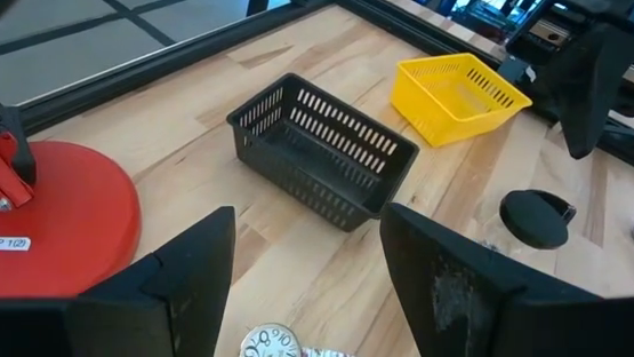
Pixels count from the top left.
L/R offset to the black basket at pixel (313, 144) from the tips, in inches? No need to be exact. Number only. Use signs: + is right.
1

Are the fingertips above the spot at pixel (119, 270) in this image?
yes

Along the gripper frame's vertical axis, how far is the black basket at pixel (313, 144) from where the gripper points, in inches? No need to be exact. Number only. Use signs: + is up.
-3

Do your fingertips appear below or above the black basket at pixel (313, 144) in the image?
below

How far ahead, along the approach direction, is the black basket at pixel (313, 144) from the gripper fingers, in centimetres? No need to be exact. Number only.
29

